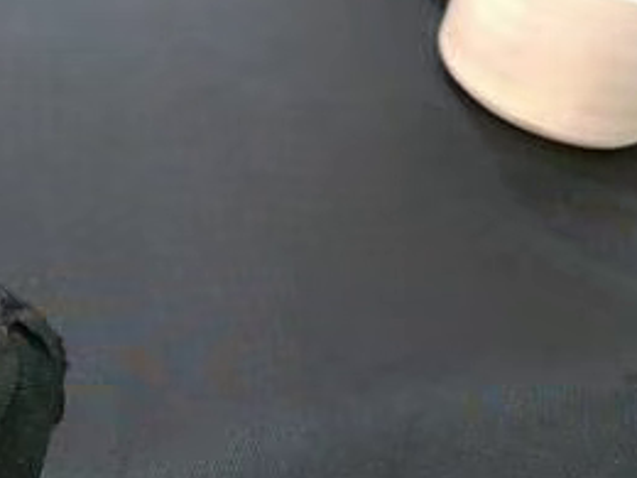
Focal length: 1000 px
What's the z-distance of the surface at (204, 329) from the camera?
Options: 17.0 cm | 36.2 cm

17.0 cm

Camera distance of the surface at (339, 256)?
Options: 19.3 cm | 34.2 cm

19.3 cm

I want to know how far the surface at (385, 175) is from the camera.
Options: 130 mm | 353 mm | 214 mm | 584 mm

214 mm

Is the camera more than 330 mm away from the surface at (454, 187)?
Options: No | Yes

No

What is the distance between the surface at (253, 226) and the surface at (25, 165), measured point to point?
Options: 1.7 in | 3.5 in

1.7 in

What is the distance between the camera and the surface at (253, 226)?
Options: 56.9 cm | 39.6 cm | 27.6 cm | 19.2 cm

19.2 cm

